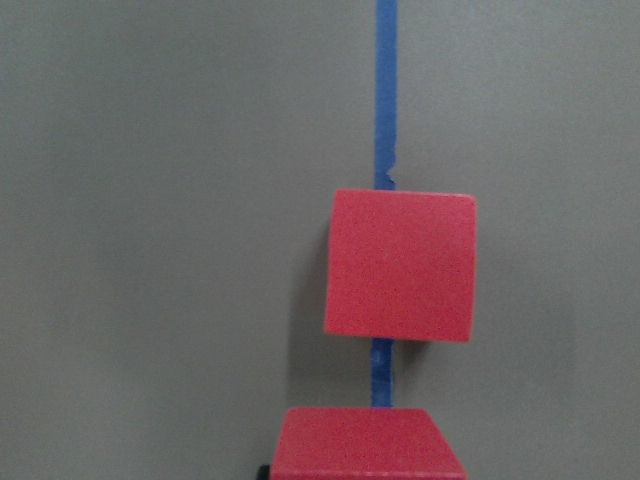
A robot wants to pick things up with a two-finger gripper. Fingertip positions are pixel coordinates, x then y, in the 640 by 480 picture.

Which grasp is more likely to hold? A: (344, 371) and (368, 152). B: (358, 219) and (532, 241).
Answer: A

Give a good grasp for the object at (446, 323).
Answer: [[304, 260], [481, 266]]

